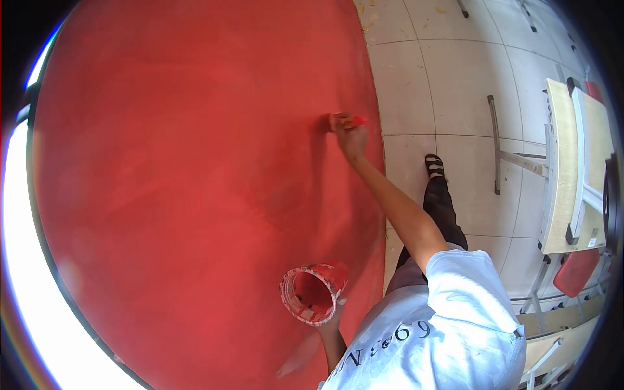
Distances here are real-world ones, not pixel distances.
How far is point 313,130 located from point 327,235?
0.988 feet

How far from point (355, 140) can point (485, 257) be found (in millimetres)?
342

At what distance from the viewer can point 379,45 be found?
87.6 centimetres

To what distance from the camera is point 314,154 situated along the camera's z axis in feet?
1.67

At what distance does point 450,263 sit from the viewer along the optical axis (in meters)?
0.22

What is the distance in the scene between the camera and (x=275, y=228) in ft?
1.32

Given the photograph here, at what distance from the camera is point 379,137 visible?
106.6cm

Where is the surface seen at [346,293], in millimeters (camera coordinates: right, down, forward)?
(138, 361, 741)

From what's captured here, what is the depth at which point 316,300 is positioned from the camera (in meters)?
0.31

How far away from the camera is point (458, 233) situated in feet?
1.58

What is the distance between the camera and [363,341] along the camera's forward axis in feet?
0.83

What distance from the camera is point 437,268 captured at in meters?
0.22

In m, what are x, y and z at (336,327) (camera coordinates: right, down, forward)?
(0.042, 0.218, 0.303)

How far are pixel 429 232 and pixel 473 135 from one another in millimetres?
925

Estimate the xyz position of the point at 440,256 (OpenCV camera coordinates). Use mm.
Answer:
(188, 77, 243)
